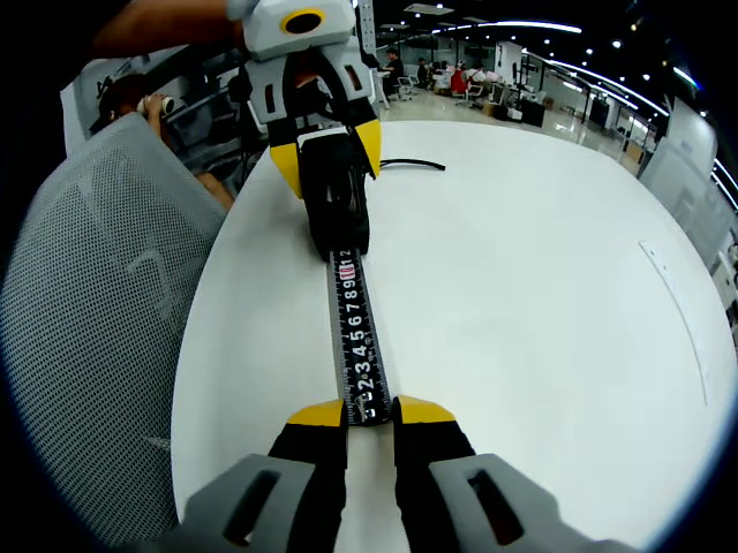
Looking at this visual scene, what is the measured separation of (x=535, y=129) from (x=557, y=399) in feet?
15.246

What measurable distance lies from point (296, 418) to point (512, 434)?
0.119 meters

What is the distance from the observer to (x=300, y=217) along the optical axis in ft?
0.781

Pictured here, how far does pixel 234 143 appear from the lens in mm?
832

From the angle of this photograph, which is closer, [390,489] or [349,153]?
[390,489]

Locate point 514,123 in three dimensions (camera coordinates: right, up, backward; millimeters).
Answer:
(2369, 2702, -2903)

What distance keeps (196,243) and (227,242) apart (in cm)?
4.5

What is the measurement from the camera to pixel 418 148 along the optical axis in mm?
340

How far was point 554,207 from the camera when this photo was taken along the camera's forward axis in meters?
0.237

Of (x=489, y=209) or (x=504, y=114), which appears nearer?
(x=489, y=209)

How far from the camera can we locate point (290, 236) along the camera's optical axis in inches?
8.65

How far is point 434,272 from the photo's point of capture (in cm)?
18.2

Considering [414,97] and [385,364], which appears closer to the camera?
[385,364]

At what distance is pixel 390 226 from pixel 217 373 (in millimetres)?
189

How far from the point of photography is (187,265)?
0.205m

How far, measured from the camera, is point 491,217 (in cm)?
22.3

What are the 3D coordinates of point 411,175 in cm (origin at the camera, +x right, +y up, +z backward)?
(4.7, 13.6, -27.9)

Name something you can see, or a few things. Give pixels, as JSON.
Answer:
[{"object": "black cable", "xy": [413, 161]}]
